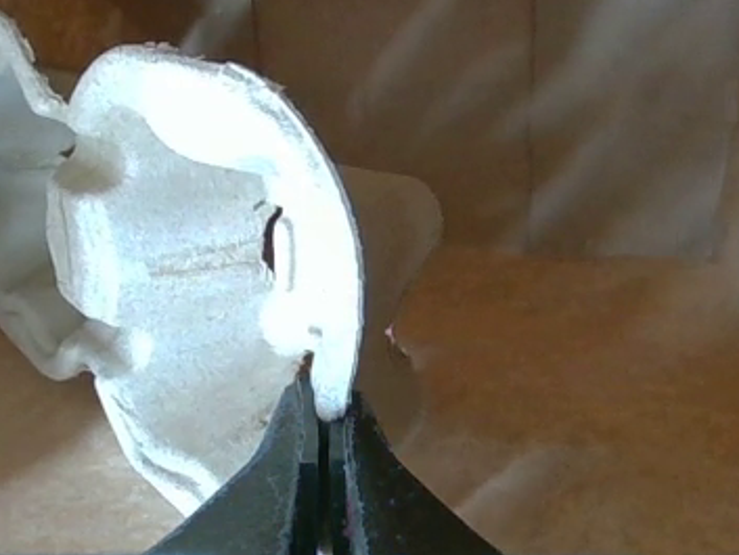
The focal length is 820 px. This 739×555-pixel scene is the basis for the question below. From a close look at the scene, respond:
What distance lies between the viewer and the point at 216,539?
0.080m

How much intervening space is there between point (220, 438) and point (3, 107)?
0.127 metres

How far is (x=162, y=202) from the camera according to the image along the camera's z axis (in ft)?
0.627

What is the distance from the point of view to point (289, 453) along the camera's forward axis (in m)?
0.108

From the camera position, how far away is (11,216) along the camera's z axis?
0.834 feet

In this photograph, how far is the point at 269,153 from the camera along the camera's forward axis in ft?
0.447

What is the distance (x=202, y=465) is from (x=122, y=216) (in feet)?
0.198

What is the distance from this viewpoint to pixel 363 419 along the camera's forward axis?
0.124 meters

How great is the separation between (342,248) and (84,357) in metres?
0.112

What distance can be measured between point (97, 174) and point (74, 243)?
0.018 m

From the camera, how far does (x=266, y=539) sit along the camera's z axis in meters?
0.080

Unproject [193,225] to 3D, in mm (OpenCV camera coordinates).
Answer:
(-42, -12, 195)

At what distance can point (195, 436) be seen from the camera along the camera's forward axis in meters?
0.187

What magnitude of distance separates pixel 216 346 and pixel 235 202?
0.036 m

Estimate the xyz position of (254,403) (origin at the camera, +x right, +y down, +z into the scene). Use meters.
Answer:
(-0.027, 0.029, 0.189)

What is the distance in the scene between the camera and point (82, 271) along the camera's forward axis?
0.195 m

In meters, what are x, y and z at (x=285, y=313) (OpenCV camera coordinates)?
(-0.018, 0.008, 0.179)

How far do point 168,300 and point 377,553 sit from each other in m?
0.136
